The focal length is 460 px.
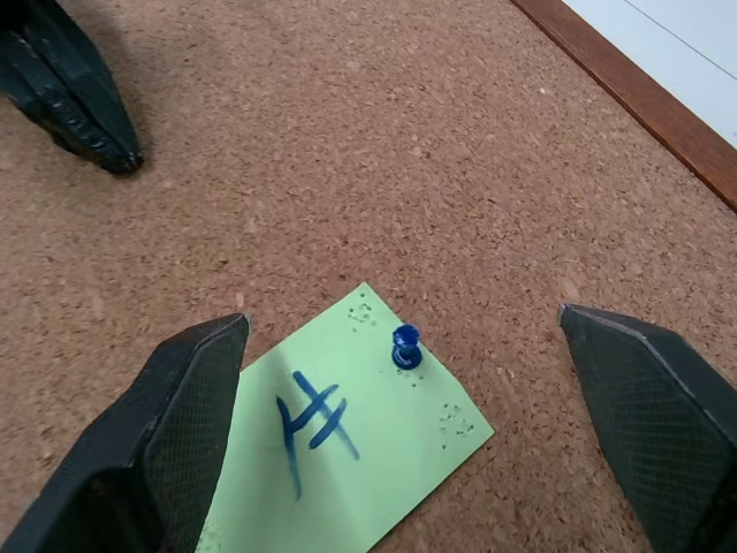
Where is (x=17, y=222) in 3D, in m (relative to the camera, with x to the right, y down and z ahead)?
(-0.111, -0.018, 0.144)

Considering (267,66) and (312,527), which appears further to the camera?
(267,66)

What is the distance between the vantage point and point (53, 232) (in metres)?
0.141

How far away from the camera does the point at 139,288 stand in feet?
0.426

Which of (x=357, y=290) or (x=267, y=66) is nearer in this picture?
(x=357, y=290)

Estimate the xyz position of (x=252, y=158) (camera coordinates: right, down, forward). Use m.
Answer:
(-0.038, -0.041, 0.154)

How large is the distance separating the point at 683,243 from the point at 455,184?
0.232 feet

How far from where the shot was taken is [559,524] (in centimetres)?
9.8

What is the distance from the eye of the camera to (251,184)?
14.9 cm

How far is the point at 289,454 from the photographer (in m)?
0.106

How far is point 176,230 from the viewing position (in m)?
0.140

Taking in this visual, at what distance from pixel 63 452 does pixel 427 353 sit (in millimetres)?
92

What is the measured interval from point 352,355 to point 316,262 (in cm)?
3.1

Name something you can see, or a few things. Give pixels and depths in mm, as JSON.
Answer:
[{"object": "green note", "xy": [346, 425], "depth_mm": 109}, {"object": "blue pushpin", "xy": [405, 347], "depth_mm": 108}]

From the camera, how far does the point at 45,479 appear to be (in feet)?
0.343

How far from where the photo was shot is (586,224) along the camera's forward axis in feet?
0.456

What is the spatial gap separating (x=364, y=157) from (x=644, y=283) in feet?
0.309

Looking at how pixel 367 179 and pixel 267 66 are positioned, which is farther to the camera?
pixel 267 66
